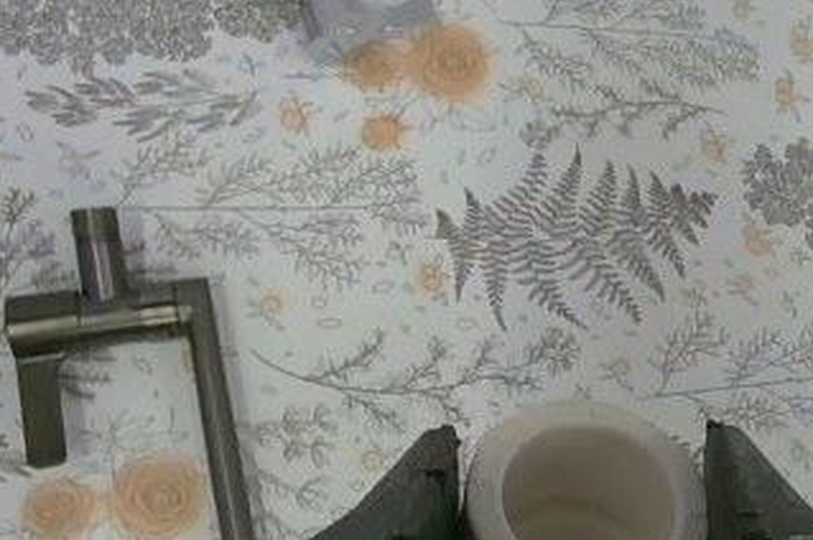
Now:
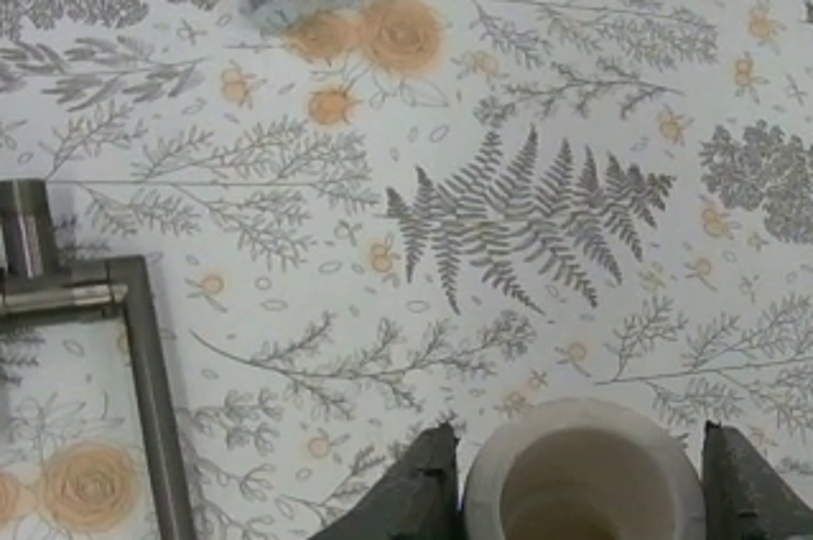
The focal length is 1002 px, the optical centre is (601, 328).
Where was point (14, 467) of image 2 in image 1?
[87, 478]
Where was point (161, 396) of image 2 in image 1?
[223, 411]
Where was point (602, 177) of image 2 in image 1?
[645, 196]
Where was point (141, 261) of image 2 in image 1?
[205, 282]
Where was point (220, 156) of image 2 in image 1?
[278, 182]
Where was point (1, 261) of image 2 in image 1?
[76, 284]
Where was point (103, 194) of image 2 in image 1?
[169, 220]
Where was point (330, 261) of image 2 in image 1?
[382, 281]
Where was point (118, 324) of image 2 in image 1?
[183, 343]
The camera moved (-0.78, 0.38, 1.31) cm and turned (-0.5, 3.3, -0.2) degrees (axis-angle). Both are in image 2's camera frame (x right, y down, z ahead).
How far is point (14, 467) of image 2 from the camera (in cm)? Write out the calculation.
Same point in image 1: (87, 478)
Lens distortion: small
With the camera's turn undone = (87, 478) rotated by (0.5, -3.3, 0.2) degrees = (12, 472)
Disparity in y = 472 − 467 = 5 px, too small to triangulate
Depth ≈ 41.7 cm
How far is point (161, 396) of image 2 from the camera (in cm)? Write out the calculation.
Same point in image 1: (223, 411)
Lens distortion: small
With the camera's turn undone = (223, 411) rotated by (0.5, -3.3, 0.2) degrees = (156, 403)
Disparity in y = 403 − 396 = 7 px, too small to triangulate
Depth ≈ 42.0 cm
